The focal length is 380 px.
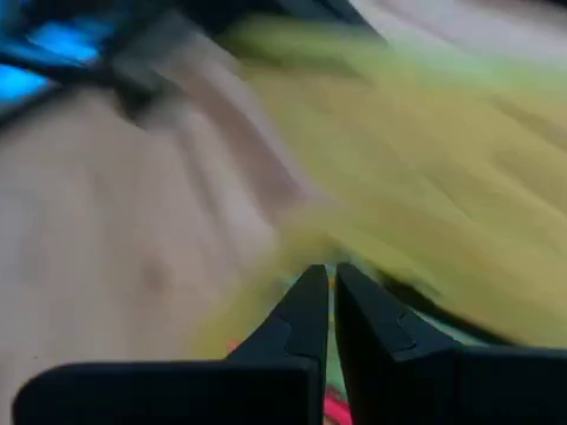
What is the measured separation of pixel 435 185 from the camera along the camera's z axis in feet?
0.93

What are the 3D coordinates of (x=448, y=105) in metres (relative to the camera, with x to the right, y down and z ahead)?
(0.142, -0.092, 0.325)

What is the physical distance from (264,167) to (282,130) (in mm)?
47

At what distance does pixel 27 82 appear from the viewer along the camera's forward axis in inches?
23.65

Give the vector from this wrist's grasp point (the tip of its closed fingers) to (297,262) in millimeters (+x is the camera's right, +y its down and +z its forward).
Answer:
(-2, 18, 172)

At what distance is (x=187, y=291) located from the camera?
298 mm

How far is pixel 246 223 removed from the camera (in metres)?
0.32

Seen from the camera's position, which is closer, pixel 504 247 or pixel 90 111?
pixel 504 247

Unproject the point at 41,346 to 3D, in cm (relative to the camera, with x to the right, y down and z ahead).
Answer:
(-19.5, 10.8, 31.0)

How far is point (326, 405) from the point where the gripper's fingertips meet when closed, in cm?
14.3

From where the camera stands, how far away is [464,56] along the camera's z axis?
354 millimetres

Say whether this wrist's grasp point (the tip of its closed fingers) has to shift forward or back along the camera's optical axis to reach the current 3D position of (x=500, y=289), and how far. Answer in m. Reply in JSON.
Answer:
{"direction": "forward", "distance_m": 0.116}

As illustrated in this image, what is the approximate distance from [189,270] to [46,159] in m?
0.29

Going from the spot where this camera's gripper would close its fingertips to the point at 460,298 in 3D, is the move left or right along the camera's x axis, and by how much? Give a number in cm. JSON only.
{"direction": "right", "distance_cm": 9.4}

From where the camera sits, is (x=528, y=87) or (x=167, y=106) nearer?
(x=528, y=87)

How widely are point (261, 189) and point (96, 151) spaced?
0.24 metres

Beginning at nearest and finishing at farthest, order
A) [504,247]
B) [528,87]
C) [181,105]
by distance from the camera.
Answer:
[504,247]
[528,87]
[181,105]

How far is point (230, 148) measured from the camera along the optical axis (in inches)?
14.93

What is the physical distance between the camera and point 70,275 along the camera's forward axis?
346 millimetres

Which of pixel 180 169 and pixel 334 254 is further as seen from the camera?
pixel 180 169

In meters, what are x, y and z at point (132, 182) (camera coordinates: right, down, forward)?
(-0.155, -0.031, 0.396)

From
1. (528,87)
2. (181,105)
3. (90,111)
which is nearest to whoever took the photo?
(528,87)

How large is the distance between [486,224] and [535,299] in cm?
5.7

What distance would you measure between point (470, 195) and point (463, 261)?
54 mm

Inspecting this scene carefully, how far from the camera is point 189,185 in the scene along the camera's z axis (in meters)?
0.37

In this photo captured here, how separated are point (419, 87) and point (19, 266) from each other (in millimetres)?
418

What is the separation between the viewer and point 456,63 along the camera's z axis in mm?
351
